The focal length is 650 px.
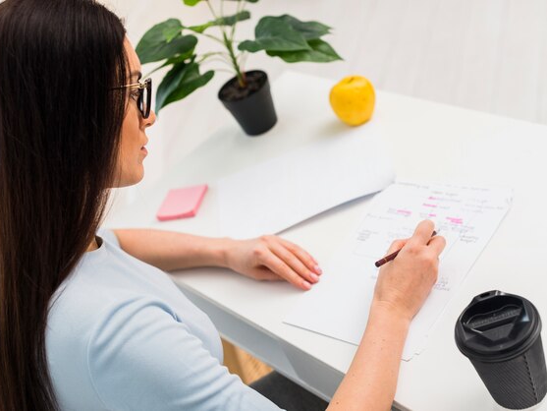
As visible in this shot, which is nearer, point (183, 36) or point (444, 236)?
point (444, 236)

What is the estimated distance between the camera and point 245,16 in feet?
5.07

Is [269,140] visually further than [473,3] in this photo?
No

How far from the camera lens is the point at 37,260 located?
0.83 m

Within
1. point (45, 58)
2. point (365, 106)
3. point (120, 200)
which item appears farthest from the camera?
point (120, 200)

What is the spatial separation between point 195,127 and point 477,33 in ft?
4.19

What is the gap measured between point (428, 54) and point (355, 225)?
177 centimetres

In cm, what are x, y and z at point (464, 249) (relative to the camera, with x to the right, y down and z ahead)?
(30, 7, 104)

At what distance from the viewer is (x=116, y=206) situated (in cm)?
176

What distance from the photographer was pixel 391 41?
115 inches

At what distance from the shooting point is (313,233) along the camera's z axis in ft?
4.04

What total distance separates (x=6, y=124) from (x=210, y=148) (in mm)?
842

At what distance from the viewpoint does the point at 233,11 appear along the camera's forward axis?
139 inches

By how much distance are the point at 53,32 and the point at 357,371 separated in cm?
58

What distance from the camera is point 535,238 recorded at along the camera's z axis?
3.38ft

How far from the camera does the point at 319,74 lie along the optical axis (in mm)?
2906

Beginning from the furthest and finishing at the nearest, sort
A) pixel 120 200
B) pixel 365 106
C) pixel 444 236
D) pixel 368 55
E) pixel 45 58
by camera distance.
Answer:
pixel 368 55 → pixel 120 200 → pixel 365 106 → pixel 444 236 → pixel 45 58

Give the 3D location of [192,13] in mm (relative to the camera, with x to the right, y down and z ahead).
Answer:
(-405, -966, 3289)

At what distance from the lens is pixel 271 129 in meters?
1.57

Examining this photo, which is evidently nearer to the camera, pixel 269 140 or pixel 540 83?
pixel 269 140

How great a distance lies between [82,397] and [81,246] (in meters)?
0.19

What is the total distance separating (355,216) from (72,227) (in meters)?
0.56

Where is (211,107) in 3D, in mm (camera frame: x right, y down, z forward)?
(-288, -455, 3043)
